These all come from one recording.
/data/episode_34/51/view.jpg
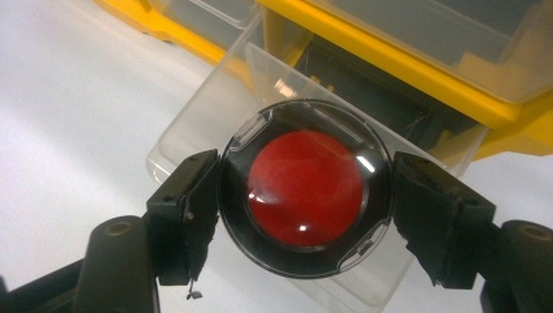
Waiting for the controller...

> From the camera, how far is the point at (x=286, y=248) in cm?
Depth: 8.3 cm.
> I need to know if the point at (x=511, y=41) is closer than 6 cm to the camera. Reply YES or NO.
NO
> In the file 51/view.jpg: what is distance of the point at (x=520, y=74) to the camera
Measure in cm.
9.7 cm, roughly.
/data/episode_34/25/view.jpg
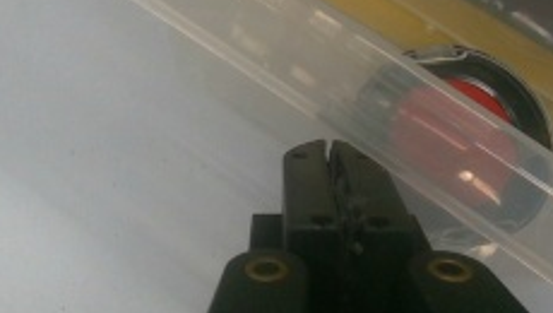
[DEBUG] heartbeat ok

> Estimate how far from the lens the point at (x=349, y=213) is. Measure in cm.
Depth: 8.6 cm.
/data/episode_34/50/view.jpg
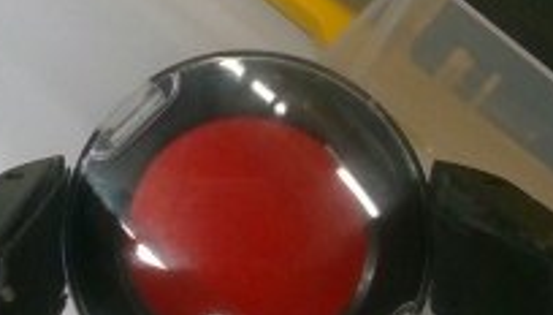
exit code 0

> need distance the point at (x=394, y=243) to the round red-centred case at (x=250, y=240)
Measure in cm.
approx 2.0 cm
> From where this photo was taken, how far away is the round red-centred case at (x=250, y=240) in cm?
I'd estimate 8.2 cm.
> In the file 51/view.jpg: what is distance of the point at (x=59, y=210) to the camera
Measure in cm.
Maybe 22.4 cm.
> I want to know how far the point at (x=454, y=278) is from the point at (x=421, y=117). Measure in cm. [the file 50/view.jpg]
Roughly 14.8 cm in a straight line.
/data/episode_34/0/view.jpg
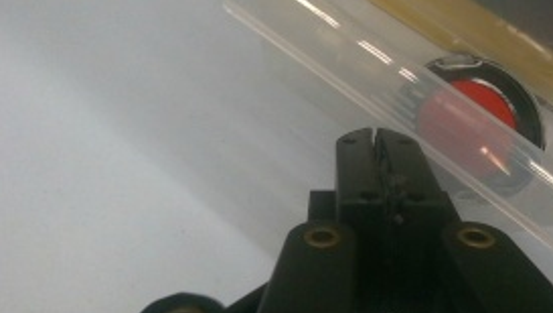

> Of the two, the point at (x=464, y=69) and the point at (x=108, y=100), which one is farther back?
Looks like the point at (x=108, y=100).
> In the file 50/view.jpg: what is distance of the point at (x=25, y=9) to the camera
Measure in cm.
Roughly 25.0 cm from the viewpoint.
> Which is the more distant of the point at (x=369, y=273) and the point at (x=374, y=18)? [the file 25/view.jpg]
It would be the point at (x=374, y=18).
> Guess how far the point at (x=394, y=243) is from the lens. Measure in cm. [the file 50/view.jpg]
Looks like 8.6 cm.
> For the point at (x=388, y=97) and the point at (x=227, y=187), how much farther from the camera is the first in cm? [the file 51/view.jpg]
The point at (x=388, y=97) is farther by 12.8 cm.
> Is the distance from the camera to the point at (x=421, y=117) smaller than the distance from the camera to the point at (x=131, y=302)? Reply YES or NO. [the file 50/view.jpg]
NO
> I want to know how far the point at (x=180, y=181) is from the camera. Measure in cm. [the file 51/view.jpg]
7.5 cm or so.
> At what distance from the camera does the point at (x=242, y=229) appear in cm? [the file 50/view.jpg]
Roughly 8.2 cm.
